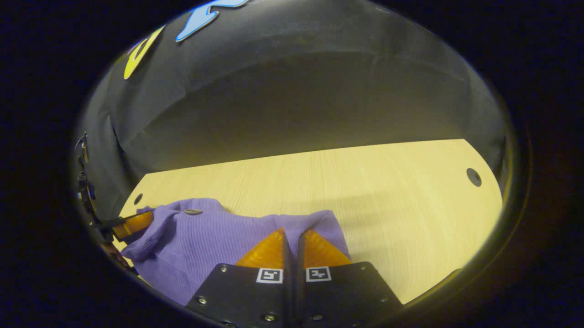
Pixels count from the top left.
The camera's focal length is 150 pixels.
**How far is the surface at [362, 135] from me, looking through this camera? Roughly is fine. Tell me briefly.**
Close to 26 cm.

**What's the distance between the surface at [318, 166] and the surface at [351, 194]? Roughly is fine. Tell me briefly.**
Best guess: 8 cm.

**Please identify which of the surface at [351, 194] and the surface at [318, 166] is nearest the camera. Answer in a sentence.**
That would be the surface at [351, 194].

